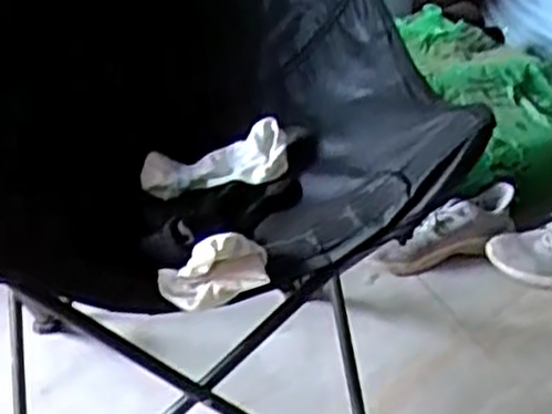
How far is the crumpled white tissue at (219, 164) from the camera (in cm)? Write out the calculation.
Opposite edges: (140, 184), (292, 140)
Physical size: about 18.5 cm
Apparent size = sqrt((292 - 140)^2 + (184 - 140)^2) = 158 px
Focal length: about 820 px
Distance = focal length * physical size / apparent size = 820 * 18.5 / 158 = 96.0 cm
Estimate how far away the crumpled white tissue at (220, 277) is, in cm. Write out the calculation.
Opposite edges: (162, 296), (263, 247)
Physical size: about 10.4 cm
Apparent size = sqrt((263 - 162)^2 + (296 - 247)^2) = 112 px
Distance = focal length * physical size / apparent size = 820 * 10.4 / 112 = 76.1 cm
